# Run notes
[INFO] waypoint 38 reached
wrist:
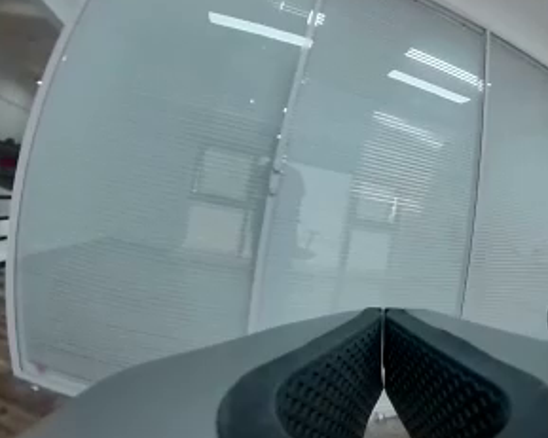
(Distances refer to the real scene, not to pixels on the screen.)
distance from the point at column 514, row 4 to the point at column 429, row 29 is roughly 1.03 m
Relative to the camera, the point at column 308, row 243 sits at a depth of 1.30 m.
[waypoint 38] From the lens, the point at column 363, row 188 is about 1.30 m away.
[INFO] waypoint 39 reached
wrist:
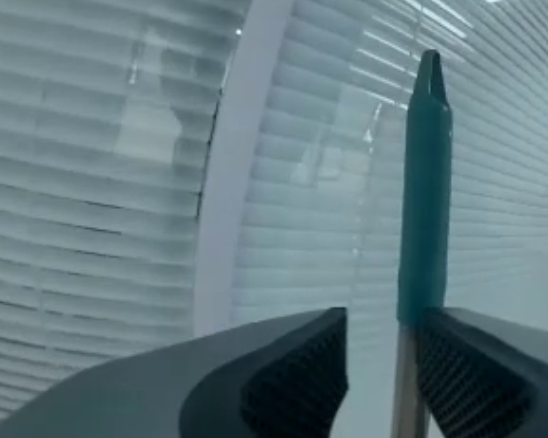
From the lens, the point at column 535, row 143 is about 0.34 m away.
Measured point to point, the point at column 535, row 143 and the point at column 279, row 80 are 0.45 m apart.
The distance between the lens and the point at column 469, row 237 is 0.36 m.
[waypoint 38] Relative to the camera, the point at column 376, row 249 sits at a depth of 1.32 m.
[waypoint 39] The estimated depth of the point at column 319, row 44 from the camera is 0.24 m.
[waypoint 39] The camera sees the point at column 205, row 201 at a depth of 0.25 m.
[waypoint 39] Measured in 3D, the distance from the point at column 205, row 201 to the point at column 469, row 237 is 0.36 m.
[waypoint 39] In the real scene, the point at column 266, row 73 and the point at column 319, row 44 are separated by 0.06 m, point to point.
